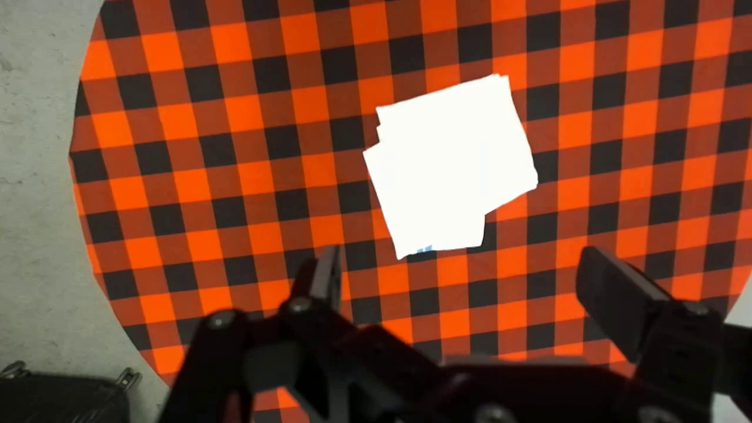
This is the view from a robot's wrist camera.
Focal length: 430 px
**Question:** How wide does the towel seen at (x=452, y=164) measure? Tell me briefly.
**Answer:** 8 in wide.

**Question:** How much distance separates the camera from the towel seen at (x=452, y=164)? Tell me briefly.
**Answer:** Close to 22 in.

